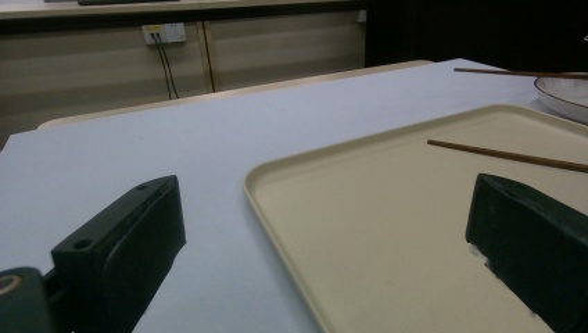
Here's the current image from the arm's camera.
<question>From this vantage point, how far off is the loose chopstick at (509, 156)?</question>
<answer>About 30.4 centimetres</answer>
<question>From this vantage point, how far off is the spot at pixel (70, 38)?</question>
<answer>About 116.1 centimetres</answer>
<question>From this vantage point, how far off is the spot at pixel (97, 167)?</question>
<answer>About 31.2 centimetres</answer>
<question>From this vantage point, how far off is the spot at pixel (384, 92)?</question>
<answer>About 47.6 centimetres</answer>
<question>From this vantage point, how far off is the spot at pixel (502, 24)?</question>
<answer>About 92.5 centimetres</answer>
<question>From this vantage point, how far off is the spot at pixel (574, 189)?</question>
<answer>About 26.3 centimetres</answer>
